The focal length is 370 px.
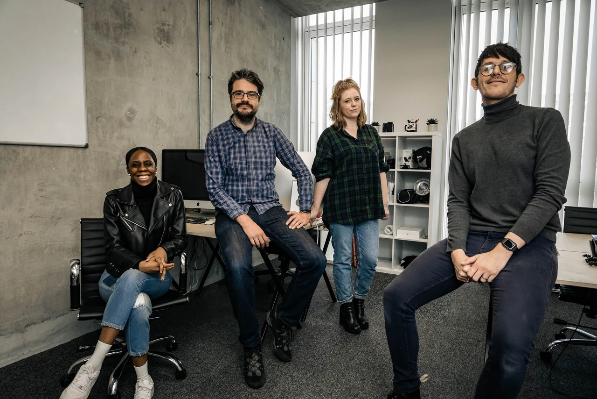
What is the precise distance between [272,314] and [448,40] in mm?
3606

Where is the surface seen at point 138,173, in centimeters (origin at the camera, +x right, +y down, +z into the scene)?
(-92, -15, 215)

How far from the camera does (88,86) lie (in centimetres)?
257

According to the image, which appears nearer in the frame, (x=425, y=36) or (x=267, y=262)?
(x=267, y=262)

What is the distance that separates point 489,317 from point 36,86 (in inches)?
111

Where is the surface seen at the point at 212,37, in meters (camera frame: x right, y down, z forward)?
(-0.84, -1.59, 3.65)

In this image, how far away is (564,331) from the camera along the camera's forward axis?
8.23 feet

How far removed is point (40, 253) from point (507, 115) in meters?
2.76

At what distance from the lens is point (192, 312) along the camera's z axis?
9.81 feet

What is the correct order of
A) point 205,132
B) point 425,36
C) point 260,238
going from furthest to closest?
point 425,36
point 205,132
point 260,238

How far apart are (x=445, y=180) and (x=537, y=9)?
1974 millimetres

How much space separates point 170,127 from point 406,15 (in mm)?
3057

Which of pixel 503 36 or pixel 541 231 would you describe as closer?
pixel 541 231

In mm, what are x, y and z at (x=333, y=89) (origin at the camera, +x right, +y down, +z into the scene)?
(246, -779, 2641)

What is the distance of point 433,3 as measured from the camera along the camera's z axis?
4242mm

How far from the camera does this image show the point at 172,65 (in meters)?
3.23

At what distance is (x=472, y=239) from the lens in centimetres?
161

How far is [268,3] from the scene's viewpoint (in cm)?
452

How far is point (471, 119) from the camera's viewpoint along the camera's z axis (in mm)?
4195

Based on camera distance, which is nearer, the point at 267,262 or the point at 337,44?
the point at 267,262

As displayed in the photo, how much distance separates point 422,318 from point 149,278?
6.57 ft

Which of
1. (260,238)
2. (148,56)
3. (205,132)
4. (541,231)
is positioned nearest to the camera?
(541,231)

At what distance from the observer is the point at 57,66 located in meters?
2.38
